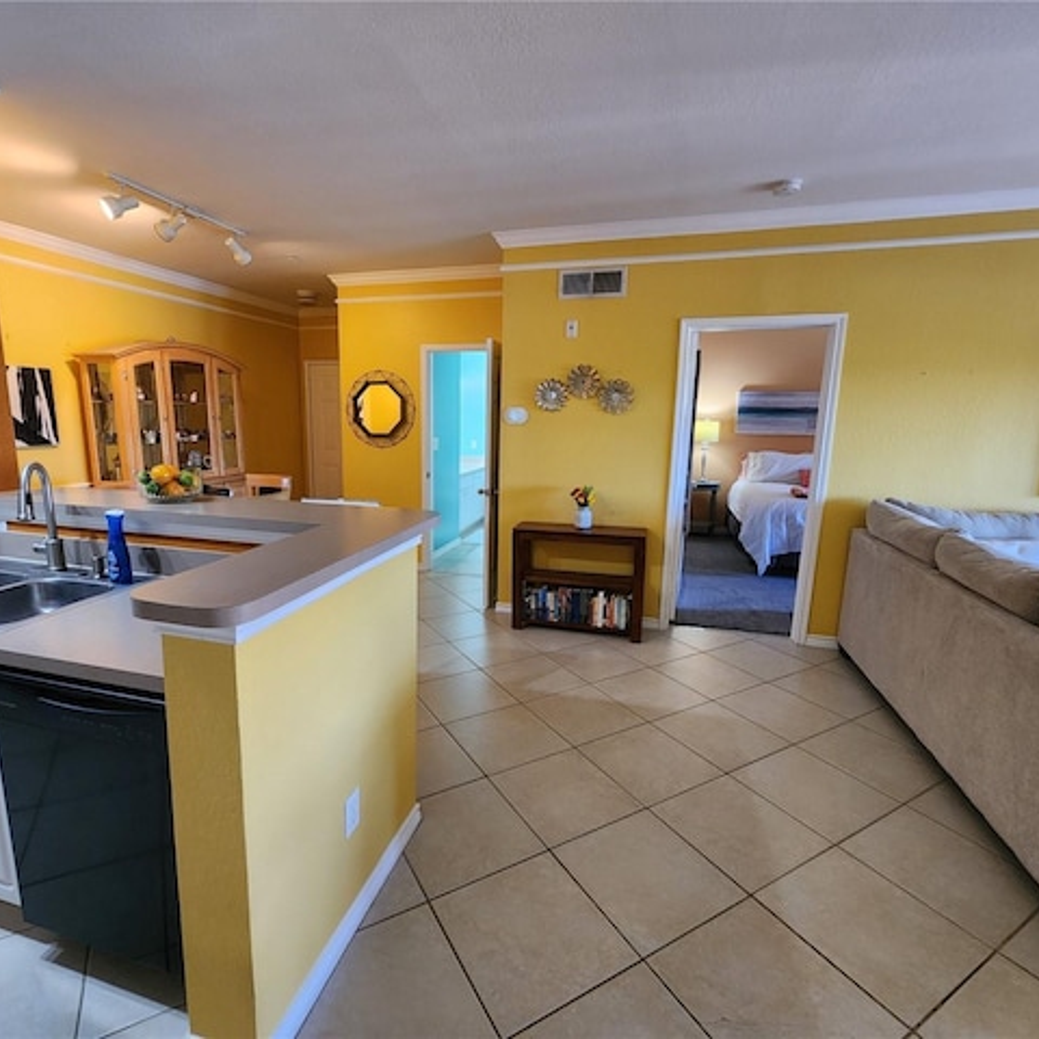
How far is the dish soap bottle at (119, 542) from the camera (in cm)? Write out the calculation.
Edges: (113, 509), (121, 585)
Physical span ≈ 24.2 cm
Span in pixels = √((121 − 113)² + (585 − 509)²) = 76 px
Focal length ≈ 570 px
Depth = focal length × physical span ÷ span in pixels = 570 × 24.2 ÷ 76 = 181.5 cm
